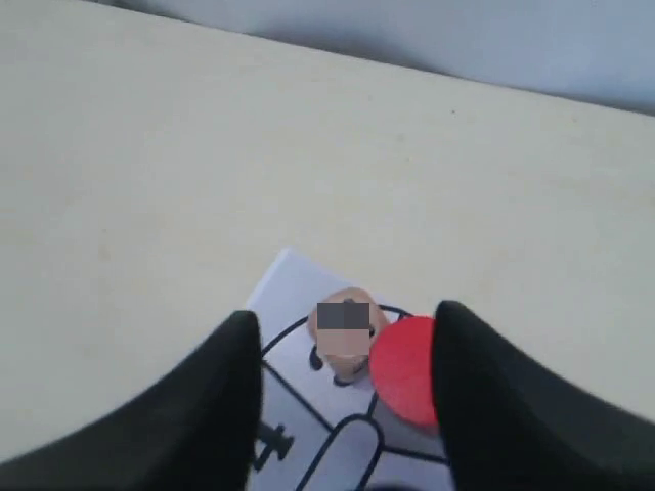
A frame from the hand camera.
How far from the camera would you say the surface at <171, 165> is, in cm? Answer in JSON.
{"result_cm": 28.5}
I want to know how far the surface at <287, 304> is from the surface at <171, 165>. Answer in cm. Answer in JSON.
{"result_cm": 11.0}
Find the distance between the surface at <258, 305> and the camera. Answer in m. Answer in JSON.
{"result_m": 0.239}
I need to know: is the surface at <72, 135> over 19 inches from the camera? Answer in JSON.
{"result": false}
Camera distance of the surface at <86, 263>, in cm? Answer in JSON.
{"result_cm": 26.5}
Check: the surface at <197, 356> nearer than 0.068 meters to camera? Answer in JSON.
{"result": false}
